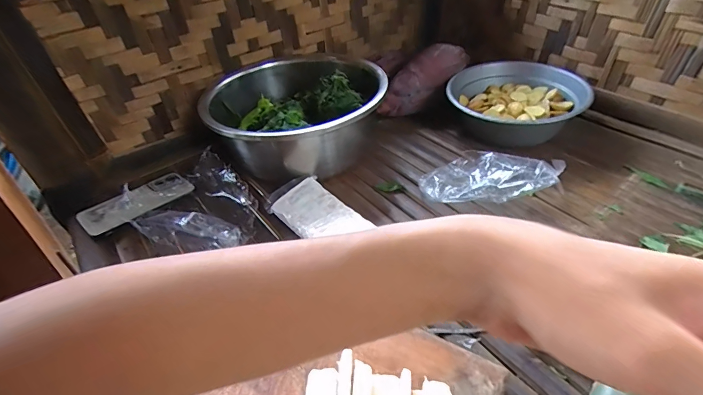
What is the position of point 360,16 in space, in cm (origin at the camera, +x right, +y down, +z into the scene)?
(2.0, -39.5, 84.3)

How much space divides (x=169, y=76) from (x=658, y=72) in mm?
831

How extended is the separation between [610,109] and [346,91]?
0.482 metres

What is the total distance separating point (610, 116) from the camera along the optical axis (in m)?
0.708

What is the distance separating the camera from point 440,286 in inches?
6.63

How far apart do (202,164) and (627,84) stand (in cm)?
75.1

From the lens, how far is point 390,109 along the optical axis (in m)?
0.743

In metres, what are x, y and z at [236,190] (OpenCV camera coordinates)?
(-0.183, -0.011, 0.613)

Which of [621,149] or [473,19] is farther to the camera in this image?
[473,19]

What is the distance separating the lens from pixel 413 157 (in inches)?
27.11

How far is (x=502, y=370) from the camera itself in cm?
36.0

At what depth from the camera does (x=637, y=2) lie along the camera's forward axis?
0.637 metres

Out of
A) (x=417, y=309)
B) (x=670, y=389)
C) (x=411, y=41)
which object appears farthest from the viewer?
(x=411, y=41)

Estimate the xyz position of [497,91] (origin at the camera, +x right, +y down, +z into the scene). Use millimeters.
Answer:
(288, -210, 765)

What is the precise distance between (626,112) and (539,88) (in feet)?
0.500

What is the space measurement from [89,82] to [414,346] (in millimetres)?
611

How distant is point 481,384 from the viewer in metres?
0.354

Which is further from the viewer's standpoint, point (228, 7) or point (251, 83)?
point (251, 83)

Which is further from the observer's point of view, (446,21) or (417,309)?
(446,21)

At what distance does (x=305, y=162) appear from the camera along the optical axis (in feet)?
1.980

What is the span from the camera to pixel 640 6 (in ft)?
2.085

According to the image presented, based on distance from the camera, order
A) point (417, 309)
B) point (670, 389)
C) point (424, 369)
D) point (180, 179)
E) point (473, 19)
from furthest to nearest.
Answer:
point (473, 19) > point (180, 179) > point (424, 369) > point (417, 309) > point (670, 389)

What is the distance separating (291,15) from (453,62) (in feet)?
1.068
